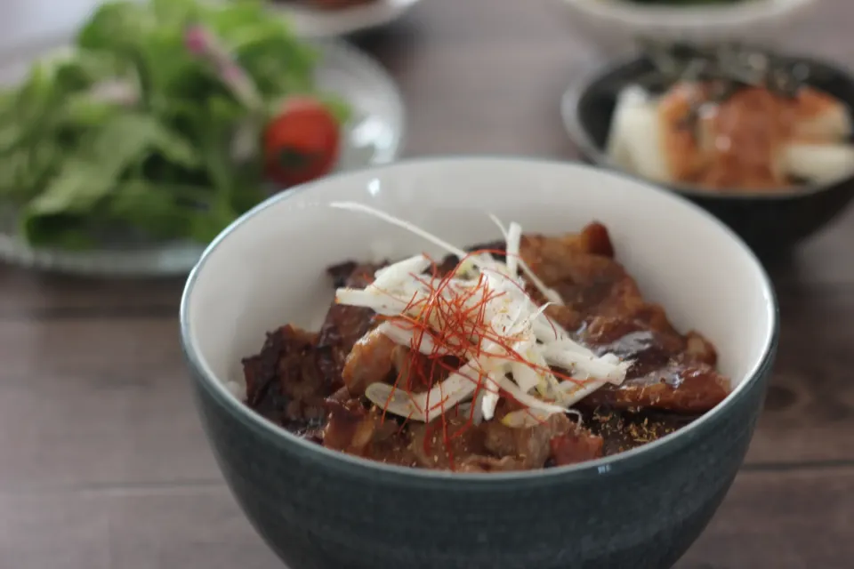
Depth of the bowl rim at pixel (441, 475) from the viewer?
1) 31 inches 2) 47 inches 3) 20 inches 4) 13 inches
4)
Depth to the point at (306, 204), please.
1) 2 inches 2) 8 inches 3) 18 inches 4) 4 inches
3)
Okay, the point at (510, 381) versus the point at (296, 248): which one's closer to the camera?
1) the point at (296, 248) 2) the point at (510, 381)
2)
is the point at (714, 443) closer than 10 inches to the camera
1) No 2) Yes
1)
